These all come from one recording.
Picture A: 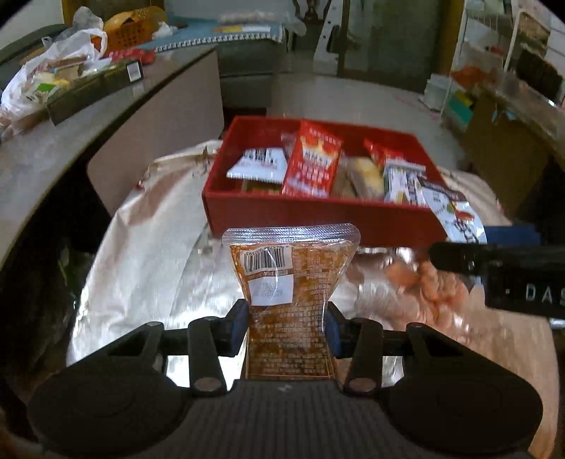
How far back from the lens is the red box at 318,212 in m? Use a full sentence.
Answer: In this image, the depth of the red box at 318,212 is roughly 0.255 m.
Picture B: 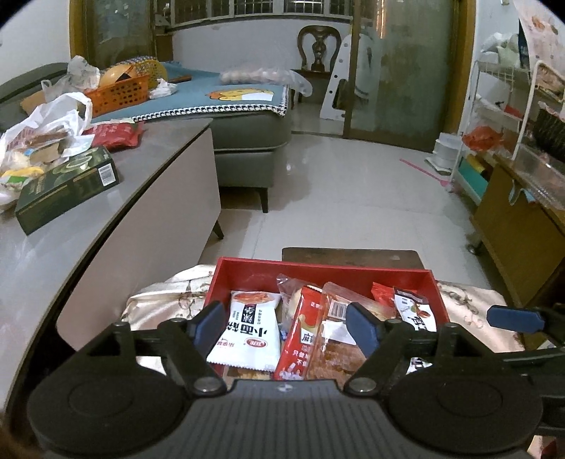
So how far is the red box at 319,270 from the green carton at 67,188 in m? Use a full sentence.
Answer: The direct distance between the red box at 319,270 and the green carton at 67,188 works out to 0.381 m.
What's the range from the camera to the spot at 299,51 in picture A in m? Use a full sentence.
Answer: The camera sees the spot at 299,51 in picture A at a depth of 2.146 m.
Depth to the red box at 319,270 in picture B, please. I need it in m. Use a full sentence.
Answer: Seen from the camera, the red box at 319,270 in picture B lies at a depth of 0.321 m.
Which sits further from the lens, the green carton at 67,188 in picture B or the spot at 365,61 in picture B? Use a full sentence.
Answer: Of the spot at 365,61 in picture B and the green carton at 67,188 in picture B, the more distant from the viewpoint is the spot at 365,61 in picture B.
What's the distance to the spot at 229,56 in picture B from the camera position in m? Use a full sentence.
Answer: In camera coordinates, the spot at 229,56 in picture B has a depth of 2.337 m.
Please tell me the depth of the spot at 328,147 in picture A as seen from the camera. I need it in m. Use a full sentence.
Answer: Relative to the camera, the spot at 328,147 in picture A sits at a depth of 0.304 m.
